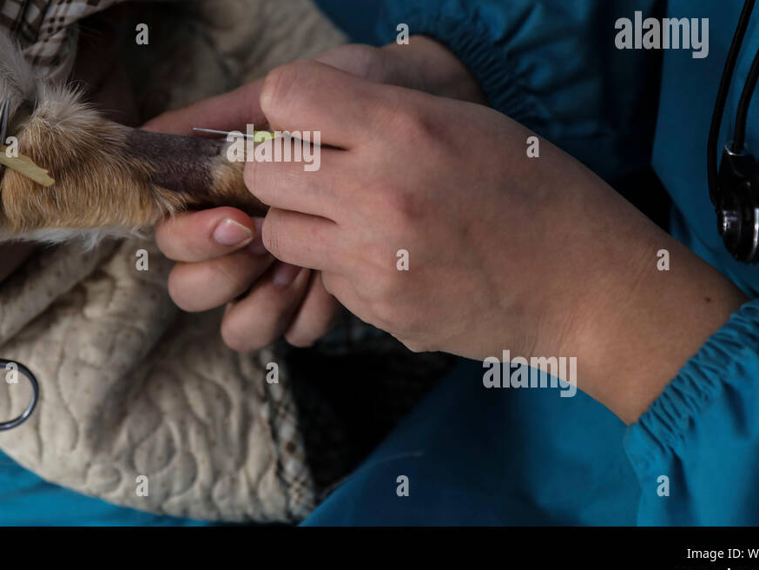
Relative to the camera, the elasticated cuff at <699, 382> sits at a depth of 38.8 cm.
